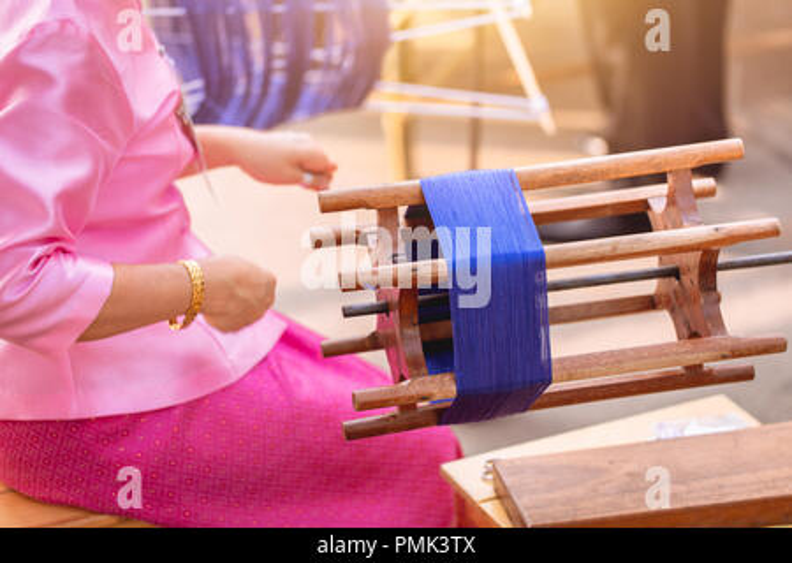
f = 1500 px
Please, the length of the gold bangle bracelet?
It comes to about 0.2 ft.
For my lab report, what is the width of the blue yarn at (511, 307)?
Just about 0.3 ft.
How long is the wooden crossbar at (585, 368) in reality?
About 1.2 ft.
